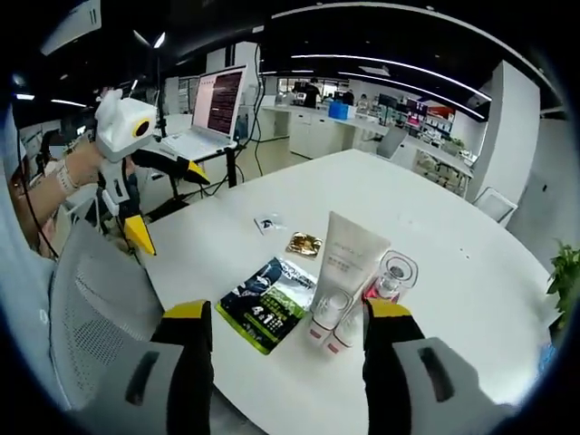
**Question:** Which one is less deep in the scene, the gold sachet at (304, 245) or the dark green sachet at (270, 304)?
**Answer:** Looks like the dark green sachet.

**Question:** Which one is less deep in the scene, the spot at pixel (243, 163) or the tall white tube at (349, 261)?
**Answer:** Looks like the tall white tube at (349, 261).

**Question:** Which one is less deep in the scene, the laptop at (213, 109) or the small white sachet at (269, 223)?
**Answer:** Looks like the small white sachet.

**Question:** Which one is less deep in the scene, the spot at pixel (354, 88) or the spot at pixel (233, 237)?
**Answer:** Looks like the spot at pixel (233, 237).

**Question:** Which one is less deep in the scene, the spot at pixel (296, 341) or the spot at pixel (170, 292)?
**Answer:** Looks like the spot at pixel (296, 341).

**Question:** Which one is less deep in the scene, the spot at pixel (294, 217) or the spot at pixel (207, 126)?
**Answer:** Looks like the spot at pixel (294, 217).

